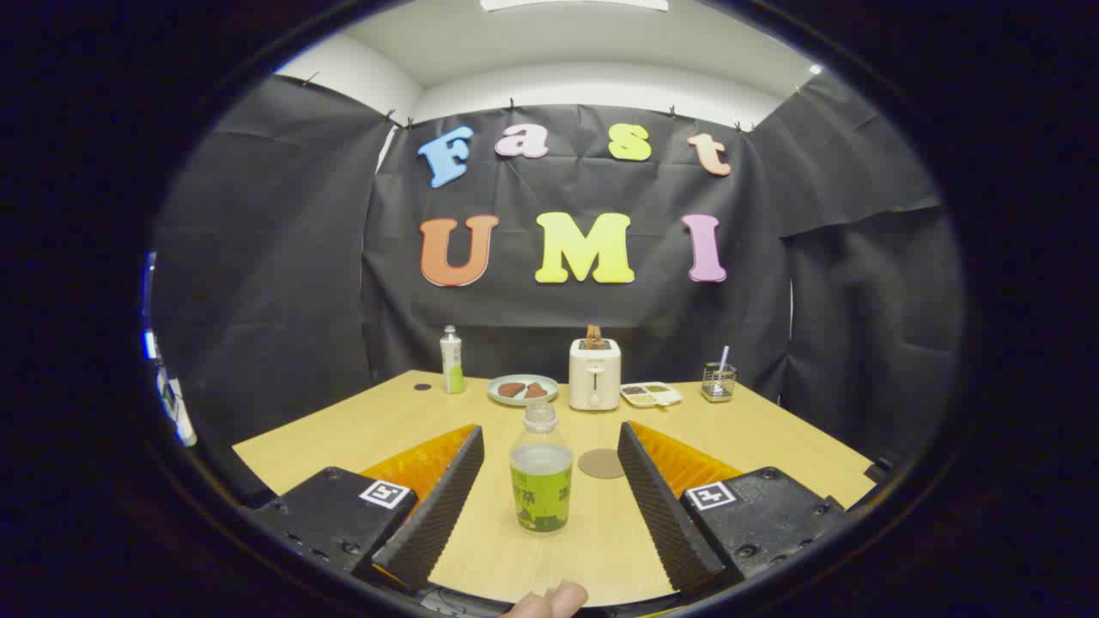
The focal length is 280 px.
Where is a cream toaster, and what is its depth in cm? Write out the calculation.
Location: (594, 373)
Edges: (569, 373), (620, 375)
Span in pixels = √((620 - 569)² + (375 - 373)²) = 51 px
Physical span ≈ 11.2 cm
Depth = focal length × physical span / span in pixels = 280 × 11.2 / 51 = 61.5 cm
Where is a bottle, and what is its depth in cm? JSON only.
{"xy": [540, 473], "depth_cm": 17.6}
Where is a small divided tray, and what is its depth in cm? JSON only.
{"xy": [650, 394], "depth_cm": 65.8}
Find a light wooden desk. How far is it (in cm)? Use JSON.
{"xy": [361, 430], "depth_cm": 36.3}
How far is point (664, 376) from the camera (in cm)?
90.0
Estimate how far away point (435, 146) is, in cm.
91.6
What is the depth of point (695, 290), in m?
0.903
